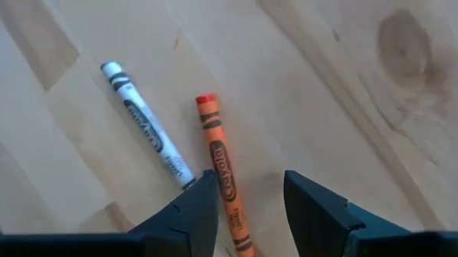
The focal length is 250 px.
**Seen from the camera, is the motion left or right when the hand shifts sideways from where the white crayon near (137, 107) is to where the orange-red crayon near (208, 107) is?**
Right.

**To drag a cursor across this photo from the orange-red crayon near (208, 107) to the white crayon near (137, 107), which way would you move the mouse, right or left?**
Left.

